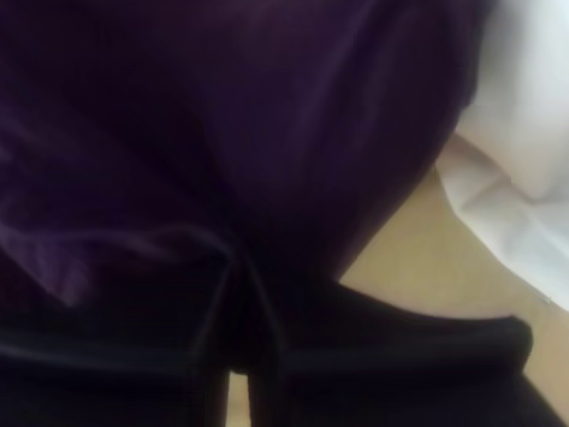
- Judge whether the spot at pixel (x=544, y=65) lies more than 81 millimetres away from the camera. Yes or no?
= yes
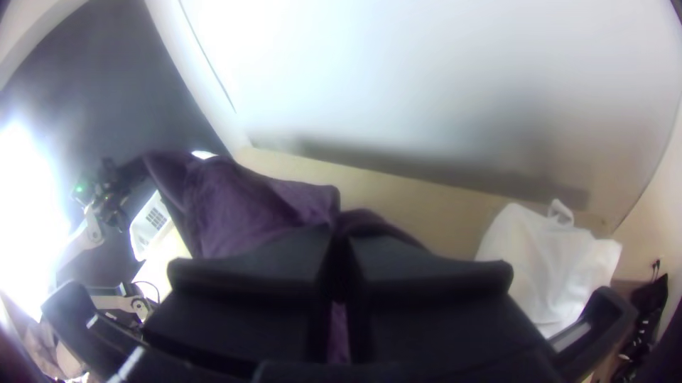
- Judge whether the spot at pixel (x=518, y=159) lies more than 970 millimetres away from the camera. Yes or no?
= no
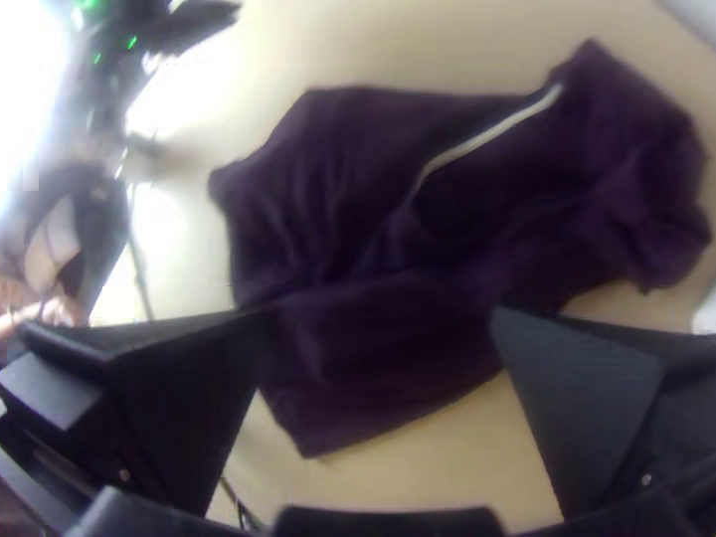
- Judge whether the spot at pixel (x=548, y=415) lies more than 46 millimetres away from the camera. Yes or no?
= yes
